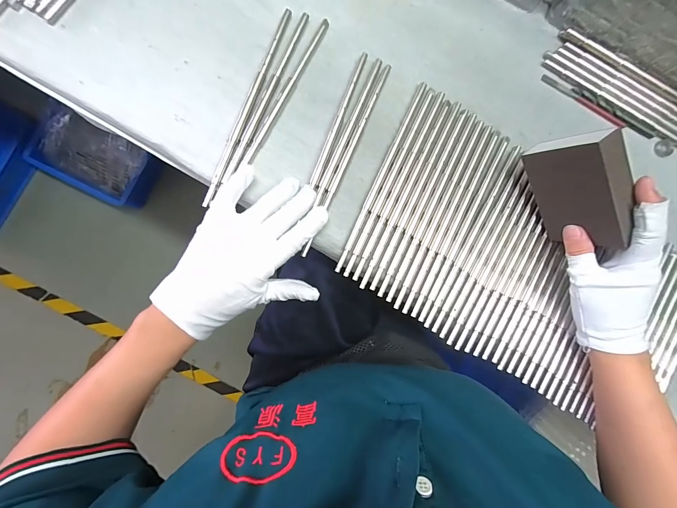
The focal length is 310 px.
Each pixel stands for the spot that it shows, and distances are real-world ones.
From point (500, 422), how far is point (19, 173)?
4.226 feet

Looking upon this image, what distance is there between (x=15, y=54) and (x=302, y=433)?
0.41 meters

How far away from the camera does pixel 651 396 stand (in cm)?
27.0

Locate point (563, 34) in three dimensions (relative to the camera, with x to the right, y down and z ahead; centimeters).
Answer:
(24.4, -23.8, 33.3)

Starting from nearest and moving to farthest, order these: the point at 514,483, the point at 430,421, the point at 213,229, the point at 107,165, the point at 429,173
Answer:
the point at 514,483, the point at 430,421, the point at 213,229, the point at 429,173, the point at 107,165

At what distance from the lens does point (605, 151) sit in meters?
0.23

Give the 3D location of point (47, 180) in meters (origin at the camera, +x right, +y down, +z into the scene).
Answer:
(-0.885, -0.222, 0.936)

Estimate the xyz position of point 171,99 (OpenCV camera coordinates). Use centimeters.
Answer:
(-16.2, -15.0, 29.8)

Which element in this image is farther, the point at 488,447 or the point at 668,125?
the point at 668,125

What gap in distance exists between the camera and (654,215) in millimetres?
238

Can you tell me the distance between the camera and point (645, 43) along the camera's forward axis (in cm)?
31.3

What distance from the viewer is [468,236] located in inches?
12.40

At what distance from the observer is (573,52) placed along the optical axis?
13.09 inches

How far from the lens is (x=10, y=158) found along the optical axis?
2.776 feet

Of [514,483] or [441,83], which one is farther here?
[441,83]

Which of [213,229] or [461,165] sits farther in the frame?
[461,165]

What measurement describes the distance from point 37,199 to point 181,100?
1002mm

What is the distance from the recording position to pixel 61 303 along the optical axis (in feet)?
3.19

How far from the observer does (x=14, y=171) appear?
2.873 ft

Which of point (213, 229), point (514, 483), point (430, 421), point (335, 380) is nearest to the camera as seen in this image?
point (514, 483)

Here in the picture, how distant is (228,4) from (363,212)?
246mm

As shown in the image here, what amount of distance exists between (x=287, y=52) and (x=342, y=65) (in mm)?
56

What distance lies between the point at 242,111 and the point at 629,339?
413mm
